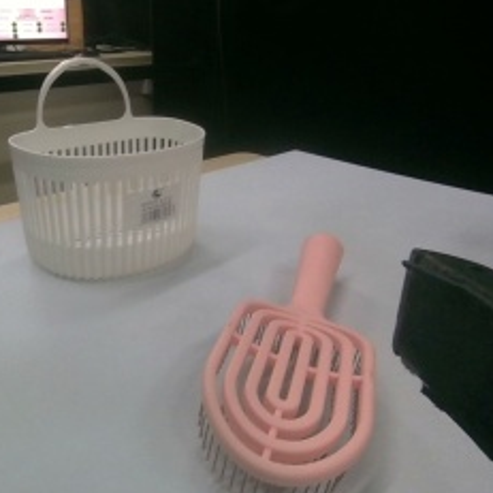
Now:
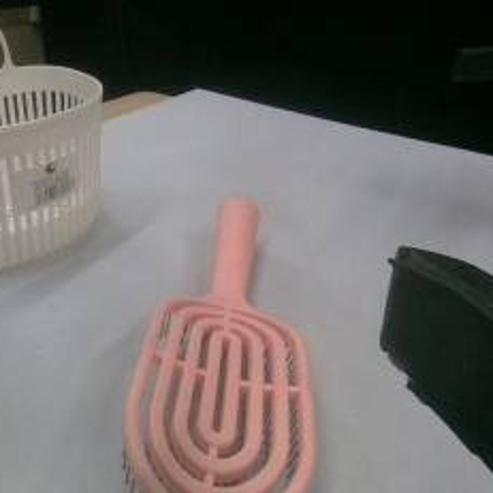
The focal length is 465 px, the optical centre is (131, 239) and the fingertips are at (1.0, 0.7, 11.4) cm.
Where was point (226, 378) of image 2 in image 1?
[296, 364]
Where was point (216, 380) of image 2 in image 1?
[286, 364]
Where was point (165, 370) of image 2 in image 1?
[240, 351]
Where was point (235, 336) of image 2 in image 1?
[308, 336]
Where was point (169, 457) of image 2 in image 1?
[240, 413]
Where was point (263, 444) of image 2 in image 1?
[325, 414]
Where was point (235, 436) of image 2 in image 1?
[300, 404]
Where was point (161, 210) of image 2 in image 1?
[251, 244]
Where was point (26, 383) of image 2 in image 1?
[121, 363]
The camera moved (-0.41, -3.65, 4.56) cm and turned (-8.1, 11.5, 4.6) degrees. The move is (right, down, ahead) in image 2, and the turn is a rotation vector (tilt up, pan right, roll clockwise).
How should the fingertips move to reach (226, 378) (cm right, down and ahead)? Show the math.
In image 1: (296, 364)
Lens distortion: small
With the camera's turn undone = (296, 364) rotated by (8.1, -11.5, -4.6) degrees = (200, 282)
Parallax in y = 282 − 378 = -96 px
Pixels from centre = 282 − 239 = 43 px
Depth = (focal length × move down − pixels from centre × move ahead) / parallax = (465 × (-3.65) − 43 × 4.56) / (-96) = (-1697.25 − 196.08) / (-96) = -1893.33 / (-96) = 19.7 cm
Right of the camera = (x − centre x) × depth / focal length = (226 − 131) × 19.7 / 465 = 4.0 cm
Down from the camera = (y − centre y) × depth / focal length = (378 − 239) × 19.7 / 465 = 5.9 cm
Offset = (right, down, depth) − fingertips = (4.0, 5.9, 19.7) − (1.0, 0.7, 11.4) = (3.0, 5.2, 8.3) cm
If I closed now, would that point be between the fingertips? no
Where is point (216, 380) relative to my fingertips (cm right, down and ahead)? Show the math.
In image 1: (286, 364)
Lens distortion: small
With the camera's turn undone = (286, 364) rotated by (8.1, -11.5, -4.6) degrees = (191, 283)
Parallax in y = 283 − 380 = -97 px
Pixels from centre = 283 − 239 = 44 px
Depth = (focal length × move down − pixels from centre × move ahead) / parallax = (465 × (-3.65) − 44 × 4.56) / (-97) = (-1697.25 − 200.64) / (-97) = -1897.89 / (-97) = 19.6 cm
Right of the camera = (x − centre x) × depth / focal length = (216 − 131) × 19.6 / 465 = 3.6 cm
Down from the camera = (y − centre y) × depth / focal length = (380 − 239) × 19.6 / 465 = 5.9 cm
Offset = (right, down, depth) − fingertips = (3.6, 5.9, 19.6) − (1.0, 0.7, 11.4) = (2.6, 5.2, 8.2) cm
If I closed now, would that point be between the fingertips? no
